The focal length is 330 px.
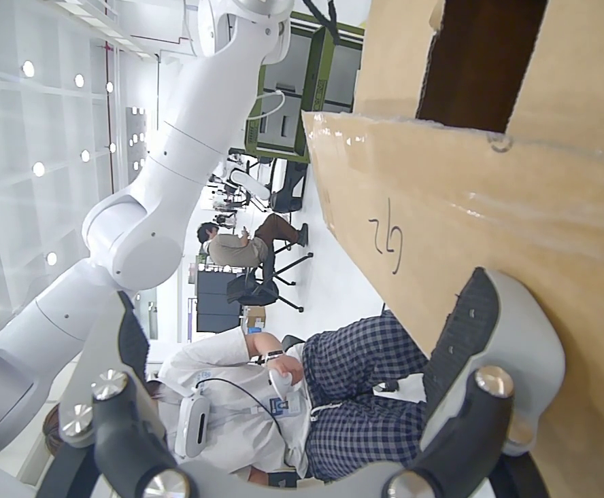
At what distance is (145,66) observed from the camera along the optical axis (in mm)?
6003

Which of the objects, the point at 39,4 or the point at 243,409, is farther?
the point at 39,4

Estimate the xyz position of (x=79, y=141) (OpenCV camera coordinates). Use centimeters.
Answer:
(-379.1, -182.1, 550.8)

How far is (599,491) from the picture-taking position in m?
0.074

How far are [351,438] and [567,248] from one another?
2.705ft

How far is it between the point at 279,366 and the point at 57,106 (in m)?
6.104

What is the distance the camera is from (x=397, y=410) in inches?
29.16

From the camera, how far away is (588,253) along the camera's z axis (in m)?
0.076

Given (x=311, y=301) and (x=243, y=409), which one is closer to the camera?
(x=243, y=409)

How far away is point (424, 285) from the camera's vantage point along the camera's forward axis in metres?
0.152

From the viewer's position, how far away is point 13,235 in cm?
438.3

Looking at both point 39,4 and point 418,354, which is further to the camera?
point 39,4

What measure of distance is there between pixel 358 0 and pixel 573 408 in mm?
2908

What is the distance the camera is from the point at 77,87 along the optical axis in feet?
17.548

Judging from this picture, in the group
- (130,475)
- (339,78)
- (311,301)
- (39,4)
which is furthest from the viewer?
(39,4)

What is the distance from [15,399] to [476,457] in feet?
1.764

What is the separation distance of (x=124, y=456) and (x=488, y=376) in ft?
0.263

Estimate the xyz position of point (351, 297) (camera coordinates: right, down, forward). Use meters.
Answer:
(0.324, 0.333, 2.175)

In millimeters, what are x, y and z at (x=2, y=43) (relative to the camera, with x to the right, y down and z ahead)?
(-3788, -2619, 3948)

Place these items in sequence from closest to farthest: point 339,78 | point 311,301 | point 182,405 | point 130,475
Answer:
1. point 130,475
2. point 182,405
3. point 339,78
4. point 311,301

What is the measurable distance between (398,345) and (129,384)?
0.783 metres

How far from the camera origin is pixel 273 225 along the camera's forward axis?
3133 millimetres

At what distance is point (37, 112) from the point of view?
463.5 cm
